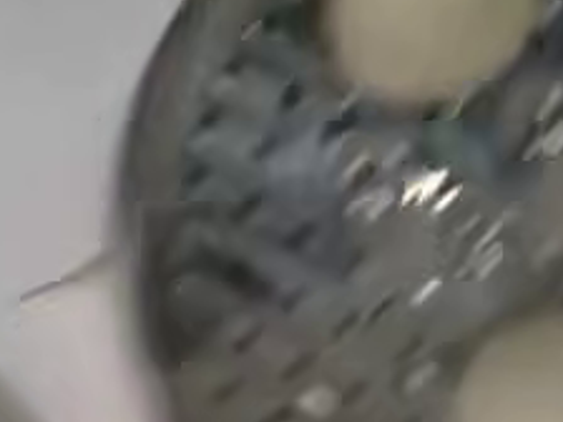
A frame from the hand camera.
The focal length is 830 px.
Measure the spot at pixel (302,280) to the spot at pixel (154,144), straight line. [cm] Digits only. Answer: 8.0
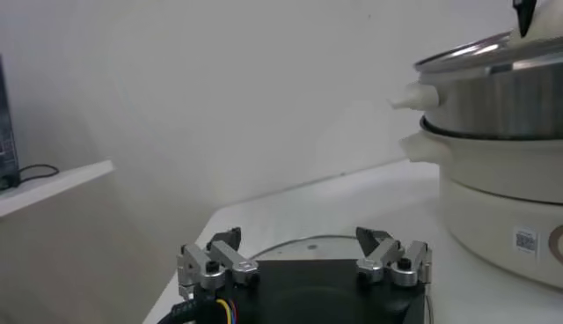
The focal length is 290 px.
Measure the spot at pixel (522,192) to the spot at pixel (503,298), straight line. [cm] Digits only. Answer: 10.4
